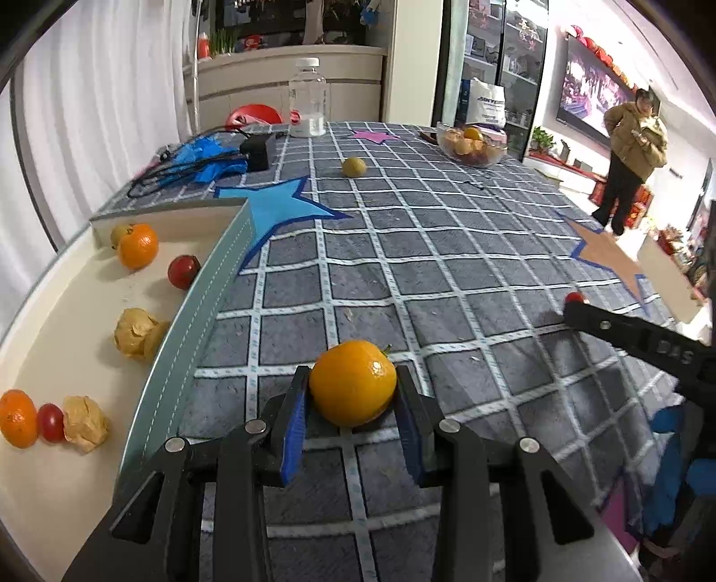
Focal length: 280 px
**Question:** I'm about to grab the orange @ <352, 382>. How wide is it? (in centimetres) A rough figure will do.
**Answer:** 3 cm.

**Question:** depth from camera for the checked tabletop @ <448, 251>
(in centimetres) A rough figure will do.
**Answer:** 20 cm.

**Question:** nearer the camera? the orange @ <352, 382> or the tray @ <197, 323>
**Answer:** The orange.

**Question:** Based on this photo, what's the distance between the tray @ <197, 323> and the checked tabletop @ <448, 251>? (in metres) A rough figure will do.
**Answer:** 0.18 m.

